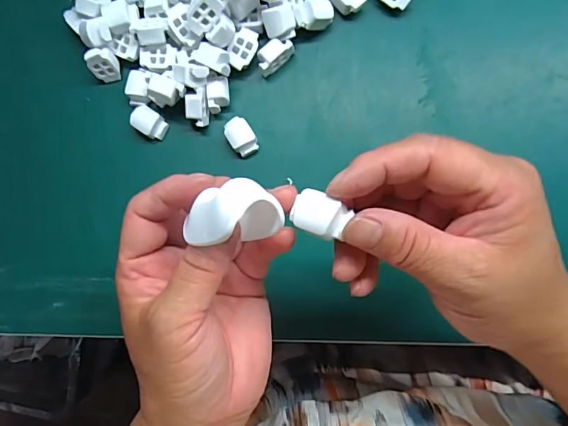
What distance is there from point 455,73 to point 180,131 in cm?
19.6

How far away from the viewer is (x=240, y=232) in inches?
7.66

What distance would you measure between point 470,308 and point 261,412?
0.227 m

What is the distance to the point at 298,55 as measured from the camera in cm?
31.5

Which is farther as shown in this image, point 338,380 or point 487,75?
point 338,380

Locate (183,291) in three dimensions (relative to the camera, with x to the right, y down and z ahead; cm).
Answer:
(-4.2, 3.3, 18.1)

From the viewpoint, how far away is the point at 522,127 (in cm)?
30.2

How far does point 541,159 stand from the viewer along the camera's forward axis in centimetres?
30.3

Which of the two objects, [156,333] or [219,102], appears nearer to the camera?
[156,333]

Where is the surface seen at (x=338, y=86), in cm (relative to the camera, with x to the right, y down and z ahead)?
(3.7, -8.9, 31.0)

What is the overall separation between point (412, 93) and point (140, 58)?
0.194 meters

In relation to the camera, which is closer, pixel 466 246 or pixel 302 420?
pixel 466 246

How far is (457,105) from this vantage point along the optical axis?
0.305 metres

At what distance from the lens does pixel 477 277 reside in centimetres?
17.5

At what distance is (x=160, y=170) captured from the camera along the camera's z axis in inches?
12.64

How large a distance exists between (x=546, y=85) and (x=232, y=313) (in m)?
0.253

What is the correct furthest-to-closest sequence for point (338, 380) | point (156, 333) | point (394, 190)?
1. point (338, 380)
2. point (394, 190)
3. point (156, 333)

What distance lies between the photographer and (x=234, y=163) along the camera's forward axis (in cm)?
31.1

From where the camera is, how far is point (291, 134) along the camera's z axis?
311mm

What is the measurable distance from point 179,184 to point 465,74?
22.0 centimetres

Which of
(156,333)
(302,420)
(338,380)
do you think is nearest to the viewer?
(156,333)

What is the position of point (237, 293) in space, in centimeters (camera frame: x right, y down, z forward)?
(-2.4, 4.2, 22.5)

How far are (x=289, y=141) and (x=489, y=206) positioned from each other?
162mm
